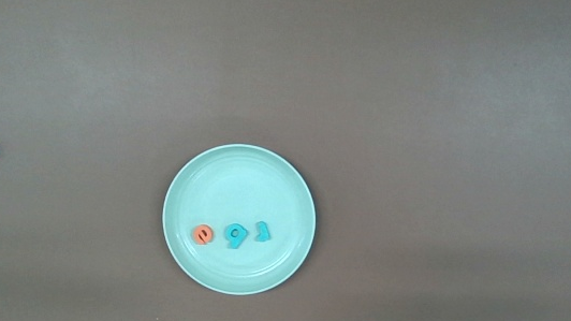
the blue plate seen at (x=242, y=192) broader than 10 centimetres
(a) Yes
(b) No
(a) Yes
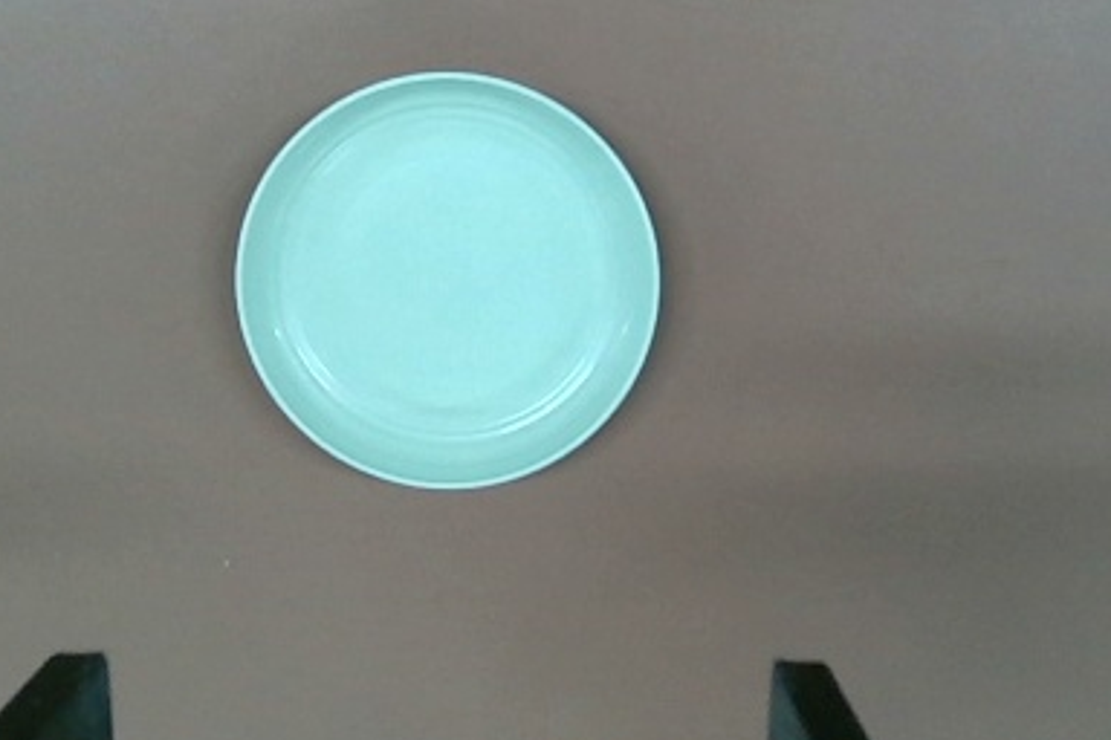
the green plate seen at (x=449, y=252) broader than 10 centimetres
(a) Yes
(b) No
(a) Yes
